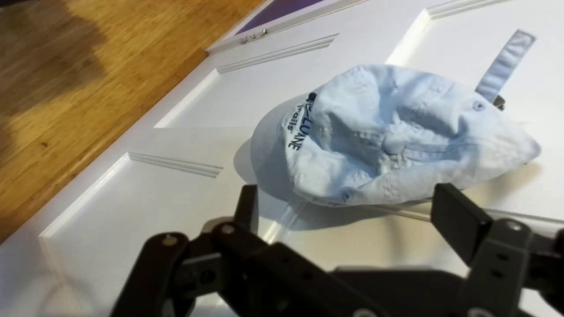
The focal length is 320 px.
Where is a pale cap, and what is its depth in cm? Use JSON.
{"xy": [387, 136], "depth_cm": 26.0}
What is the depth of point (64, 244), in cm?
68.0
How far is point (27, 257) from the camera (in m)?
0.718
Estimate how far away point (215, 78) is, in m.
1.031
